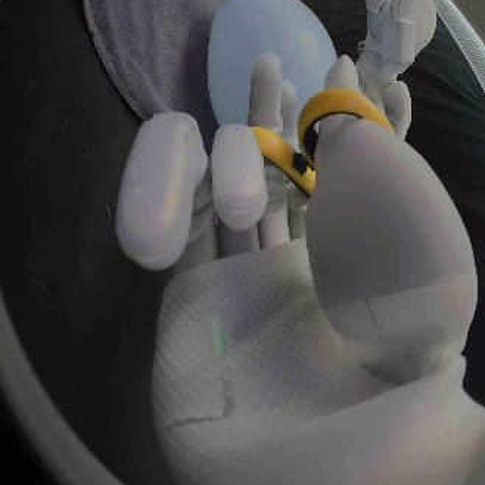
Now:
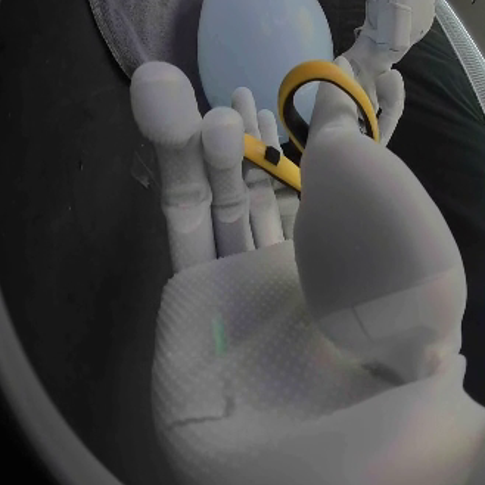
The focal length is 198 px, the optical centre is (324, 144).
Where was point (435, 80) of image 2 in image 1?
[439, 75]
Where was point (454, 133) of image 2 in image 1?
[462, 127]
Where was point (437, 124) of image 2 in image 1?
[443, 120]
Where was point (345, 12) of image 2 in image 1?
[346, 16]
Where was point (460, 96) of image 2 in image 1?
[465, 88]
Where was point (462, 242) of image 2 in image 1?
[475, 235]
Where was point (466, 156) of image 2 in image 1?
[475, 149]
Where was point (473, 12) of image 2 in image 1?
[473, 2]
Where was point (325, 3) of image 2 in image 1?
[324, 10]
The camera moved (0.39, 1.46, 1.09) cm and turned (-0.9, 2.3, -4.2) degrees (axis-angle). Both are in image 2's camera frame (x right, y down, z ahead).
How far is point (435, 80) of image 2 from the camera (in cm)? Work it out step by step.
Match in image 1: (439, 75)
Lens distortion: too large to triangulate
Depth by eye ≈ 133.4 cm
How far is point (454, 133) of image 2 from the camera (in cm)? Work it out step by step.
Match in image 1: (462, 127)
Lens distortion: too large to triangulate
Depth by eye ≈ 113.8 cm
